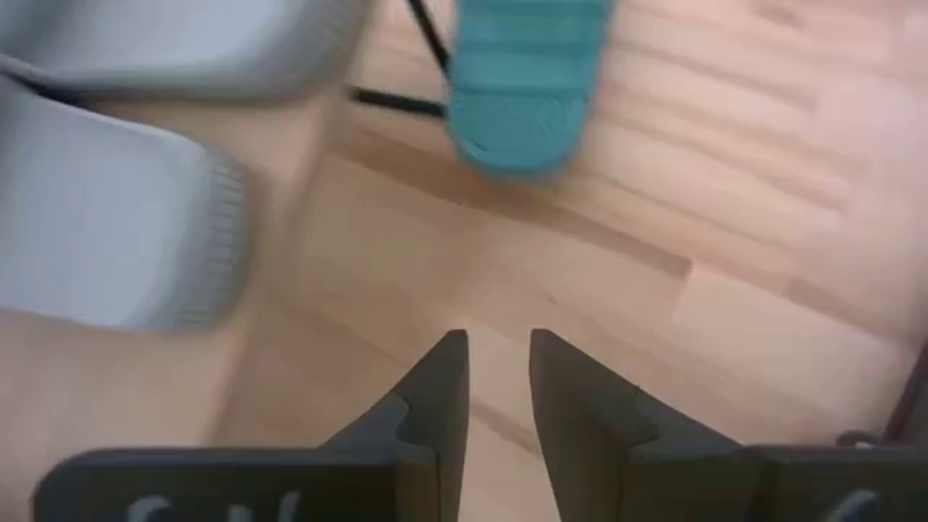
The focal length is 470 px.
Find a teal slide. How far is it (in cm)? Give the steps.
Position in the image: (529, 42)
Edge pixels: (449, 75), (592, 93)
Apparent size = √((592 - 449)² + (93 - 75)²) = 144 px
Actual size ≈ 8.1 cm
Depth = focal length · actual size / apparent size = 470 · 8.1 / 144 = 26.4 cm
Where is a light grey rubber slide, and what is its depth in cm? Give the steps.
Position in the image: (123, 219)
Edge pixels: (123, 122), (123, 328)
Apparent size = 328 - 122 = 206 px
Actual size ≈ 8.1 cm
Depth = focal length · actual size / apparent size = 470 · 8.1 / 206 = 18.5 cm
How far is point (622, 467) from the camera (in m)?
0.06
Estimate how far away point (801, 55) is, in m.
0.28
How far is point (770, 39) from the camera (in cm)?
28.8
